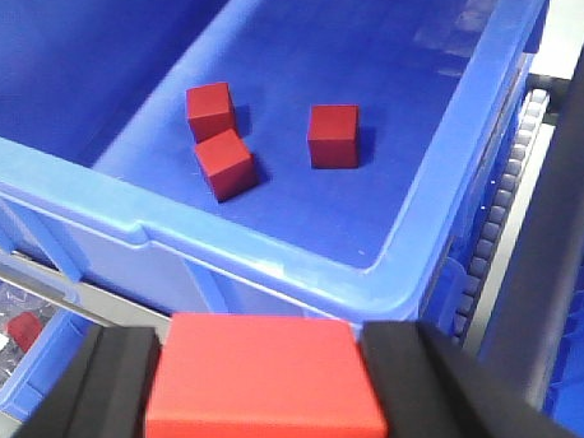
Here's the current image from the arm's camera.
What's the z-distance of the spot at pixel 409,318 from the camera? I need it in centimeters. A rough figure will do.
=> 24
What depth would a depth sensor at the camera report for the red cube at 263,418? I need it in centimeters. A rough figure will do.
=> 9
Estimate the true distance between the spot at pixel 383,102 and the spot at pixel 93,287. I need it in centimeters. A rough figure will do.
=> 27
